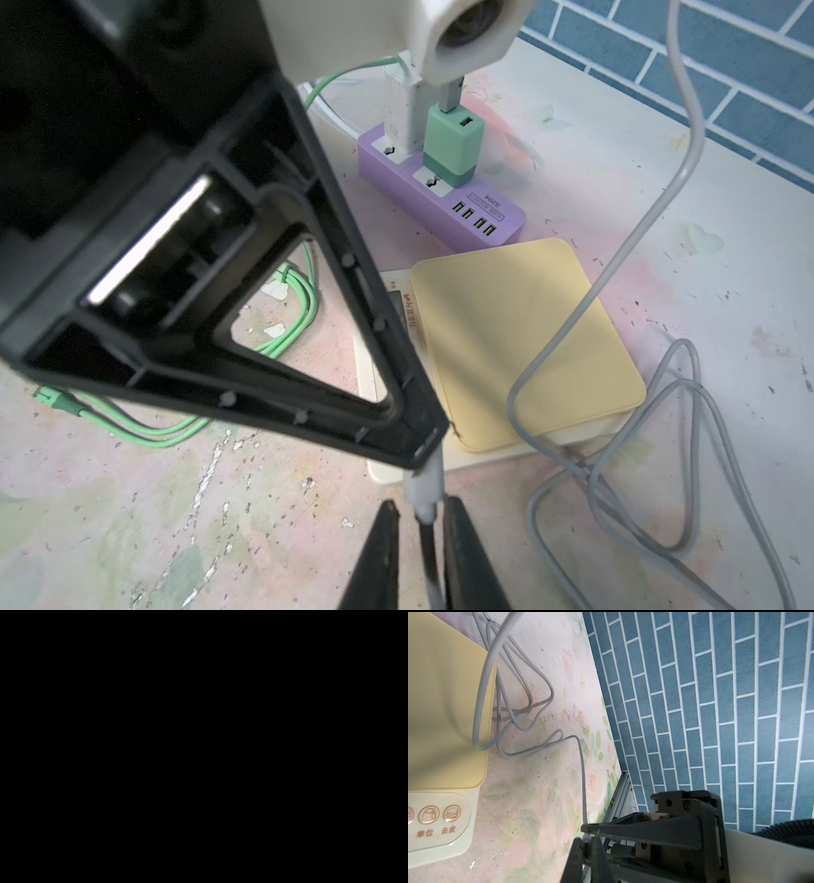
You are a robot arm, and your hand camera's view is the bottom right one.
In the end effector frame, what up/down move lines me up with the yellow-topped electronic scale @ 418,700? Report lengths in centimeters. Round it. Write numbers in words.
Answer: up six centimetres
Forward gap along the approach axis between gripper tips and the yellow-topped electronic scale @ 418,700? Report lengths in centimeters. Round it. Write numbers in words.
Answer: six centimetres
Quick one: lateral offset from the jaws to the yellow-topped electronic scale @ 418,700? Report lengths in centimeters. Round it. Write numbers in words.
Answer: left twelve centimetres
